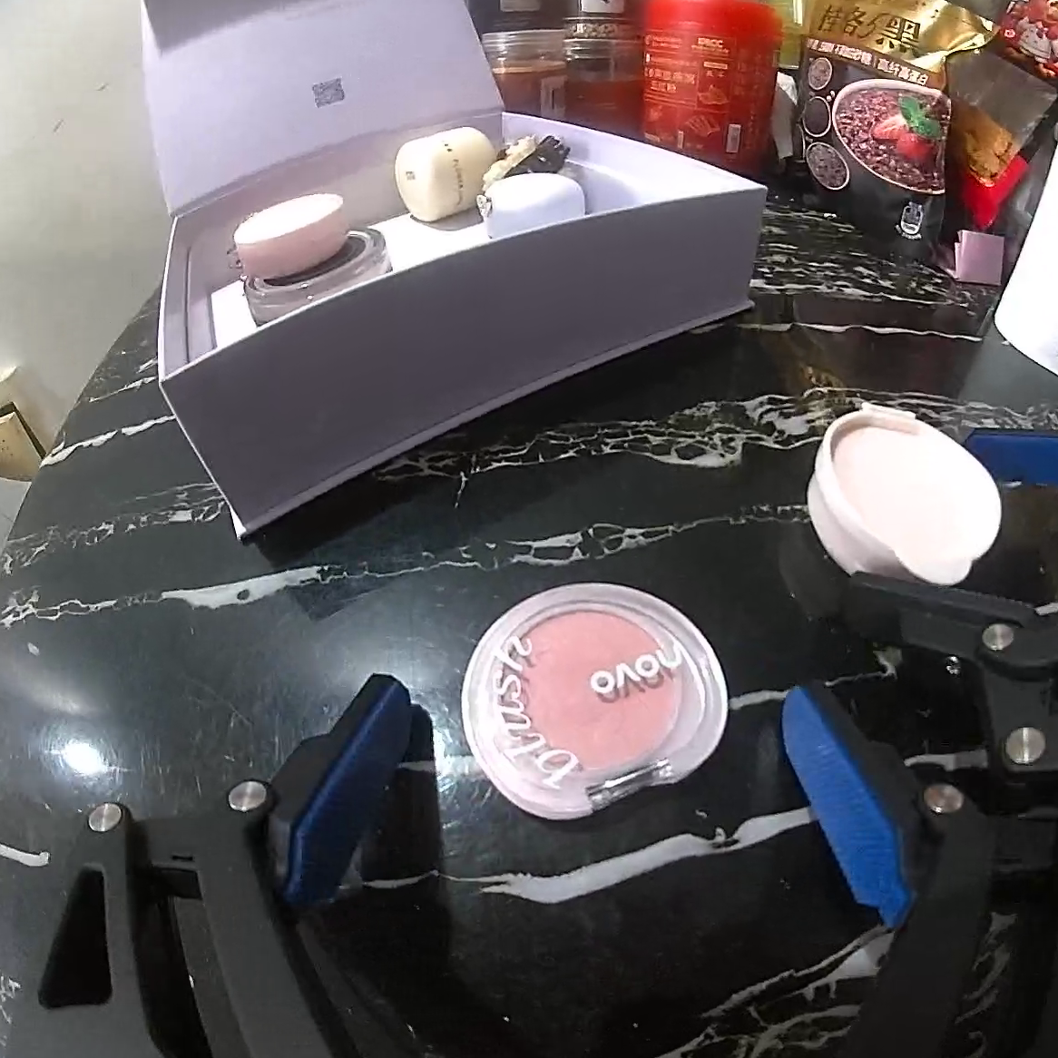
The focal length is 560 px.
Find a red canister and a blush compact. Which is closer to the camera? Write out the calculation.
Red canister: pixel (721, 107), depth ≈ 30.3 cm
Blush compact: pixel (596, 697), depth ≈ 11.5 cm
Depths: 11.5 < 30.3
Closer: blush compact
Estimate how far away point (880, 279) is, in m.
0.267
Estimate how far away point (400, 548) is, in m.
0.146
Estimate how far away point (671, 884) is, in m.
0.096
